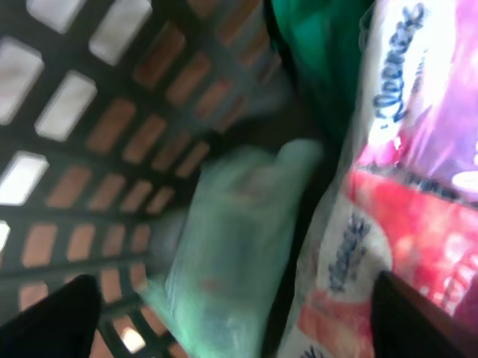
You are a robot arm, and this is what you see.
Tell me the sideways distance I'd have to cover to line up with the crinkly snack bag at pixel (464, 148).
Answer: Close to 6 centimeters right.
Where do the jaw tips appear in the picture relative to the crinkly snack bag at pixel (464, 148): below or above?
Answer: The jaw tips appear below the crinkly snack bag at pixel (464, 148) in the picture.
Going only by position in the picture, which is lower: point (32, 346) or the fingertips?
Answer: Point (32, 346) is lower in the picture.
